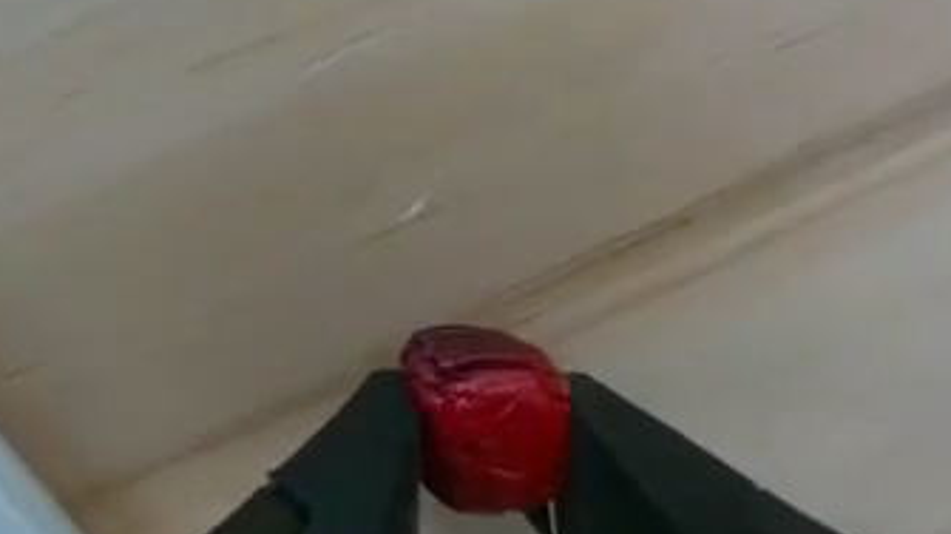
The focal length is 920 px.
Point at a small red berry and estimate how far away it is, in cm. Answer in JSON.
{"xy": [486, 384], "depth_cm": 9.5}
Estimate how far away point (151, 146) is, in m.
0.10
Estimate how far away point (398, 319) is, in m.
0.11
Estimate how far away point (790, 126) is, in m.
0.10
